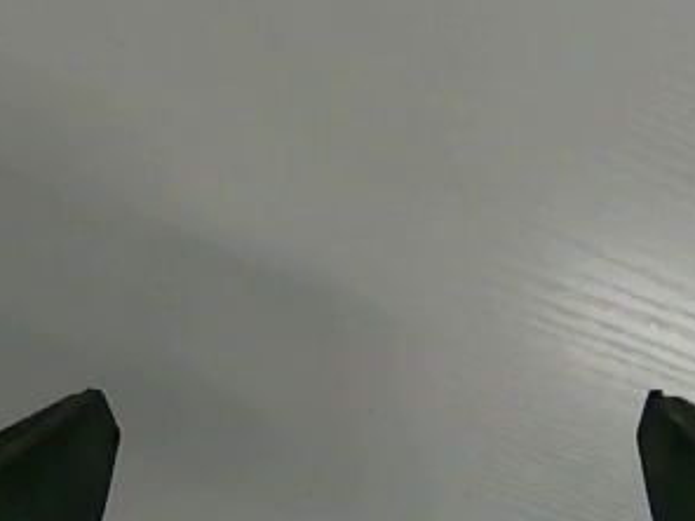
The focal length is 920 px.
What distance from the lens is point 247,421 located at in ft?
0.93

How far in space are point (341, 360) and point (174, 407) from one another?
0.173 ft

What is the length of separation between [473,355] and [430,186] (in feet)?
0.17

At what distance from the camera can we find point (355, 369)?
282 mm

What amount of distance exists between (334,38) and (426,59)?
0.03m

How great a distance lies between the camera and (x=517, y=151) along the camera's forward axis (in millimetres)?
281

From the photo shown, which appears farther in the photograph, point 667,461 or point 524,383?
point 524,383

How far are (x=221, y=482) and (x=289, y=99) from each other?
11.9 centimetres

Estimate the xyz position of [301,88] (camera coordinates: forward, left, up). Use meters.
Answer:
(0.284, 0.013, 0.052)

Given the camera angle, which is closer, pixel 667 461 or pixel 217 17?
pixel 667 461

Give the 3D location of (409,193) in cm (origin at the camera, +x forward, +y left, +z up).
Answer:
(28.2, -1.9, 2.0)

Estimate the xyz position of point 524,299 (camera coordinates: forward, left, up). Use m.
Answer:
(0.281, -0.055, -0.012)

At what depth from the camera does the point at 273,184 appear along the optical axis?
0.930ft

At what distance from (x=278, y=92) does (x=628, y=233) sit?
4.55 inches

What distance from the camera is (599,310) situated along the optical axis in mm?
280

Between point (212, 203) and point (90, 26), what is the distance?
0.211ft

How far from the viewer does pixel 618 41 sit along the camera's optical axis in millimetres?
281

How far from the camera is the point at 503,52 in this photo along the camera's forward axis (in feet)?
0.93

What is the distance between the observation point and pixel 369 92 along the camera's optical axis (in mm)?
283

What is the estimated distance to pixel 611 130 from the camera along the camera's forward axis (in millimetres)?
281
